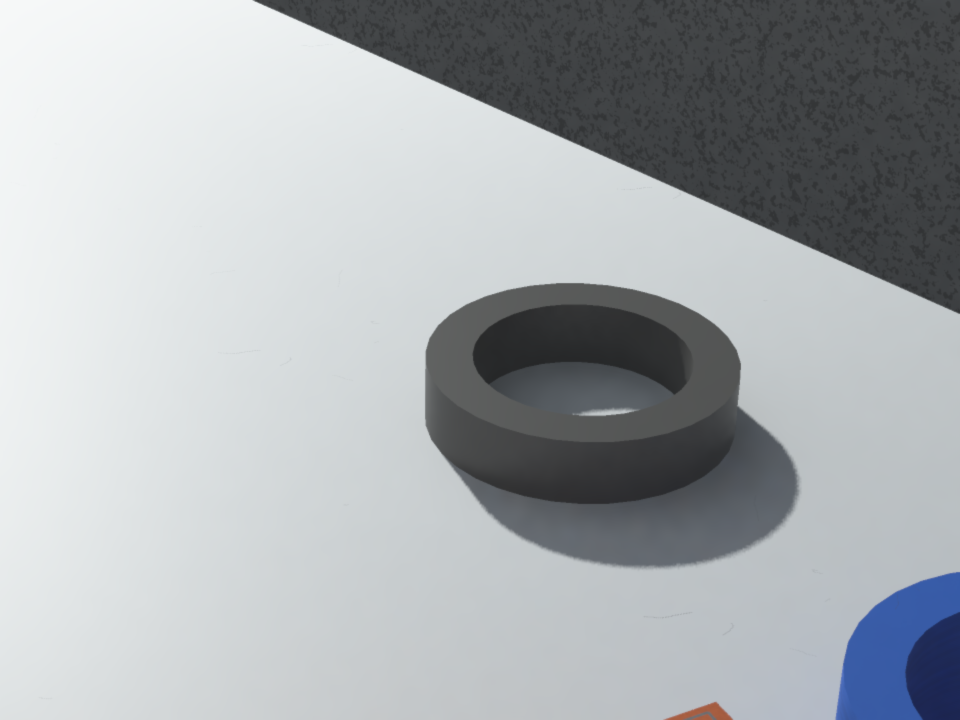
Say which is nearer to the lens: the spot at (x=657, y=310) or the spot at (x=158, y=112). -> spot at (x=657, y=310)
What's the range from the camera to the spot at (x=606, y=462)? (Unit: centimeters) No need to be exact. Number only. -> 68
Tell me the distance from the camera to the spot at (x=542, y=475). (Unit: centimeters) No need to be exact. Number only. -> 69
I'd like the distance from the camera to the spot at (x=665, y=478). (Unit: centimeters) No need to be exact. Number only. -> 70
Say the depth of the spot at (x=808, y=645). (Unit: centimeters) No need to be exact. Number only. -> 63
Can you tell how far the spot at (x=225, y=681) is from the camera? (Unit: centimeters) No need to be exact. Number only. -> 61
